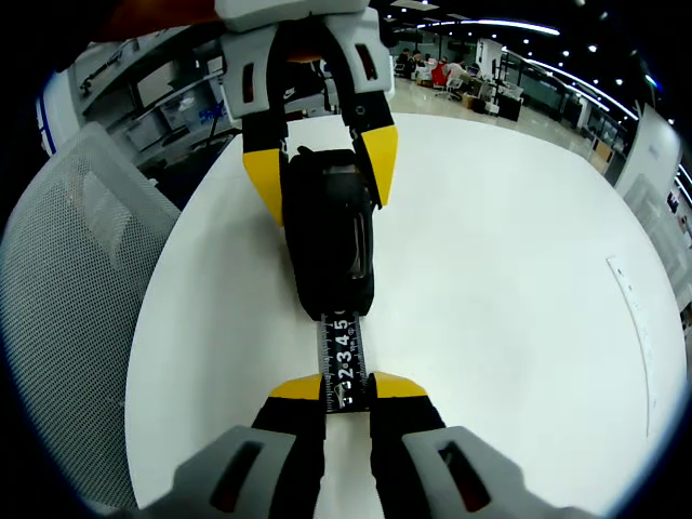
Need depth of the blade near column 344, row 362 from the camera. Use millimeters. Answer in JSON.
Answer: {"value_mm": 116}
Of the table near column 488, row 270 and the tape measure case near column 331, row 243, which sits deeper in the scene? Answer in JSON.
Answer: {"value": "table"}
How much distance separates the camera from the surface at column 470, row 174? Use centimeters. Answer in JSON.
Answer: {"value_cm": 26}
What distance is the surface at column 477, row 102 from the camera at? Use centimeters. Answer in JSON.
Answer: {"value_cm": 287}
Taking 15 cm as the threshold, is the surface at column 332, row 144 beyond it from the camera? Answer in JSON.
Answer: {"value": true}
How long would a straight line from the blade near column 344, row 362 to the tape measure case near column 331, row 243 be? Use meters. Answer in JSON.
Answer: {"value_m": 0.06}
